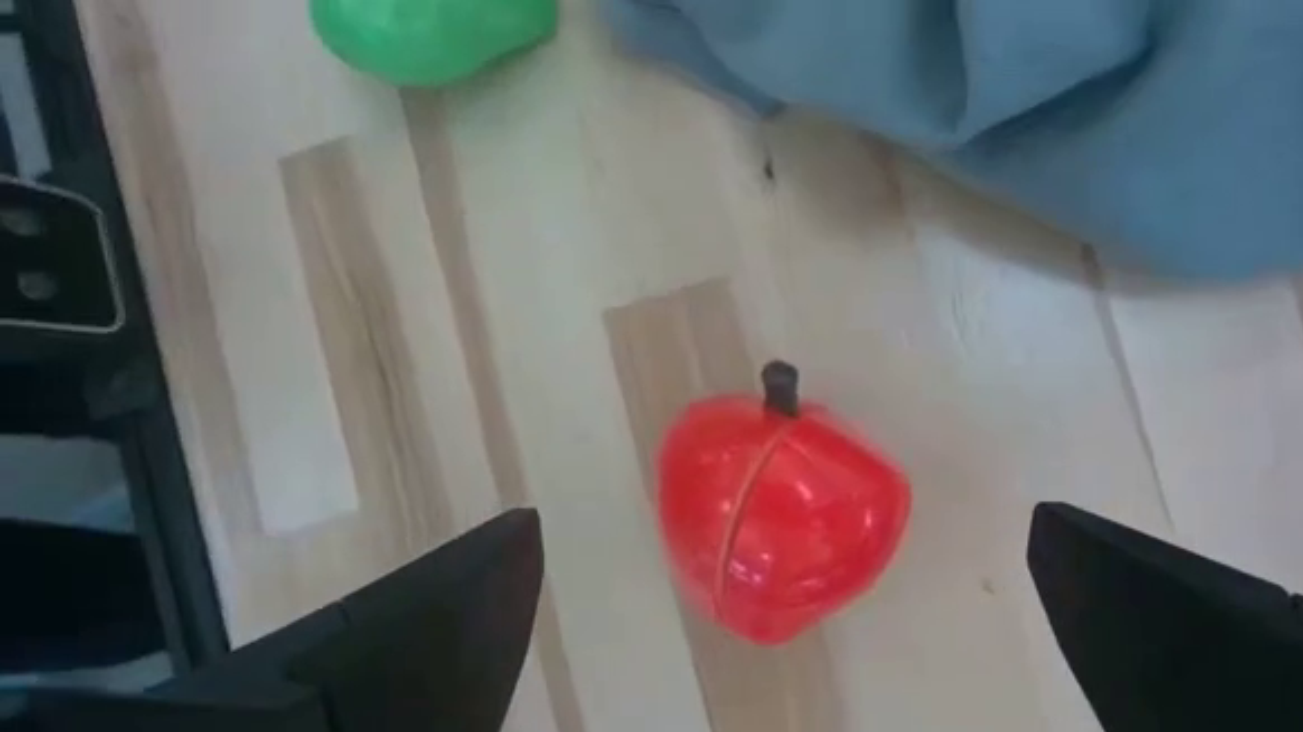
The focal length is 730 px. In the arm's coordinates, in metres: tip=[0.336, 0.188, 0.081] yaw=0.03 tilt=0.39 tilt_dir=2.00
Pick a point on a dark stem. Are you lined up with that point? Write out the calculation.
Dark stem: at (780, 388)
Where the gripper would land: (802, 496)
Offset right in the picture ≈ -0.005 m
Offset up in the picture ≈ 0.022 m
Picture right, in the arm's axes = (cos(yaw), sin(yaw)) = (cos(0.03), sin(0.03)) = (1.000, 0.030)
Picture up, in the arm's axes = (-sin(yaw), cos(yaw)) = (-0.030, 1.000)
Move = offset right × picture right + offset up × picture up = -0.005 × (1.000, 0.030) + 0.022 × (-0.030, 1.000) = (-0.006, 0.022) m
New position = tip + move = (0.336, 0.188) + (-0.006, 0.022) = (0.330, 0.210) m
Distance to move = √((-0.006)² + 0.022²) = 0.023 m
Lined up (within 0.02 m)? 0.023 ≥ 0.02, so no
